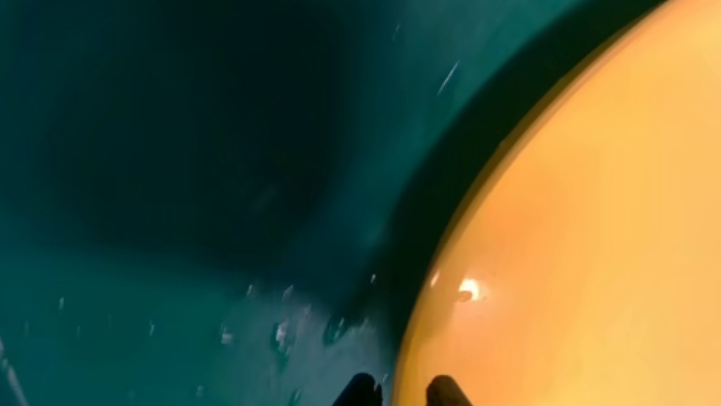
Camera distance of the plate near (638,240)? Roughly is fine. ~10 cm
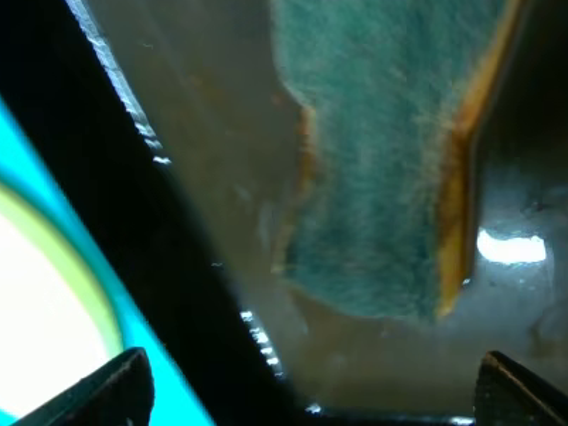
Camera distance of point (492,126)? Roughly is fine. ~11 cm
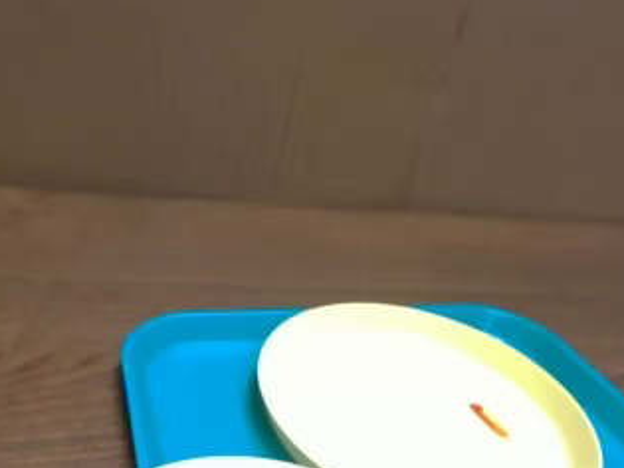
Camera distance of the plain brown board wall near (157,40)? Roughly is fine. ~54 cm
